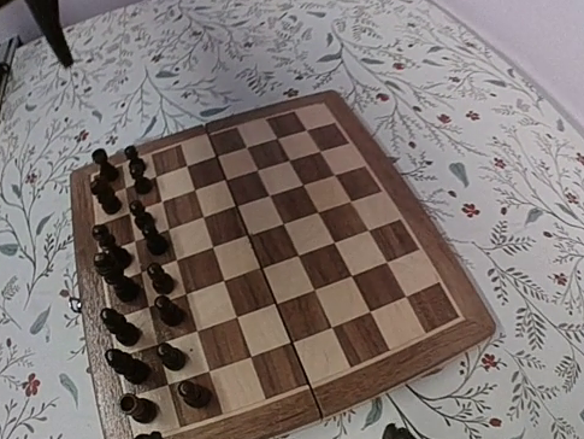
[request] The spot at column 188, row 296 is how far from the camera (cm)?
[reply] 28.7 cm
[request] How far is the board at column 300, row 232 from me, looking through this camera (cm)?
[reply] 31.7 cm
[request] farther from camera: the spot at column 378, row 157 than the spot at column 497, row 391? Yes or no?
[reply] Yes
[request] For this image, is the camera closer to the spot at column 459, row 433 or not, when compared with the spot at column 90, row 80? Yes or no?
[reply] Yes
[request] I need to know: is the spot at column 236, row 214 over 10 cm from the camera? Yes or no?
[reply] Yes
